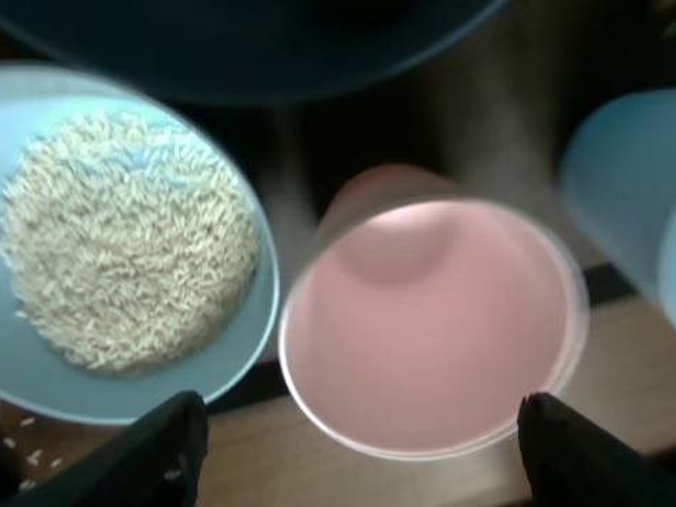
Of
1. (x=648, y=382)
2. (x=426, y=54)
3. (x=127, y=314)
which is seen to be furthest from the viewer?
(x=648, y=382)

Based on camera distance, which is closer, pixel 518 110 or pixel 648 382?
pixel 518 110

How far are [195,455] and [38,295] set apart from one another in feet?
0.402

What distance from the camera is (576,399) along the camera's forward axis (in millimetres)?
229

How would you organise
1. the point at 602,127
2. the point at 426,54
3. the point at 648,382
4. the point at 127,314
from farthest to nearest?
the point at 648,382 > the point at 127,314 > the point at 602,127 > the point at 426,54

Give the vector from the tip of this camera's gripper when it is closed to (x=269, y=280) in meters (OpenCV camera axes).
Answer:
(-0.028, -0.024, 0.064)

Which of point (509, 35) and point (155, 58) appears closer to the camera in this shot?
point (155, 58)

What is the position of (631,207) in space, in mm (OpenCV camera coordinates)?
(84, -13, 125)

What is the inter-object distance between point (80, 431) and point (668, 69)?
0.995ft

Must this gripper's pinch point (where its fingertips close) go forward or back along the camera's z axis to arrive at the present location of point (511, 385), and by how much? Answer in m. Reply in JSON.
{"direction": "forward", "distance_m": 0.030}

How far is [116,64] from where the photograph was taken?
121mm

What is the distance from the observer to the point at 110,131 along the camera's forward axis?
0.560ft

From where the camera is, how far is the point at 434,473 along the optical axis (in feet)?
0.811

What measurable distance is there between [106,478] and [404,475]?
216 mm

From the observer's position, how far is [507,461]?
0.804ft

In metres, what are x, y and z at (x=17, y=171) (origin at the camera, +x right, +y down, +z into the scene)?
(-0.116, -0.030, 0.173)

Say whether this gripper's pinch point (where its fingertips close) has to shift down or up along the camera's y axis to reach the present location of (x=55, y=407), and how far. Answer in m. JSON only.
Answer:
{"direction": "down", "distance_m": 0.021}

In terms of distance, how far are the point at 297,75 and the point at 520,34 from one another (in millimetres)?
87

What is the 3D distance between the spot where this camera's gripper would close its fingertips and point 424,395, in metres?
0.048

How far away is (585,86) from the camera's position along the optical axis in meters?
0.167

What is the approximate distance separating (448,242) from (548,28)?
0.087 metres

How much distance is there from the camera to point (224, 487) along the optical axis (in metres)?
0.248

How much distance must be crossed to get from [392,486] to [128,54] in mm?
237

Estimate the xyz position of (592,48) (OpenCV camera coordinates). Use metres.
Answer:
(0.094, -0.076, 0.162)

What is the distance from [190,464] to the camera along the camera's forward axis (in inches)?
3.54

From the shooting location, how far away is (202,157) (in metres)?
0.174

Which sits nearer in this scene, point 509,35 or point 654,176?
point 654,176
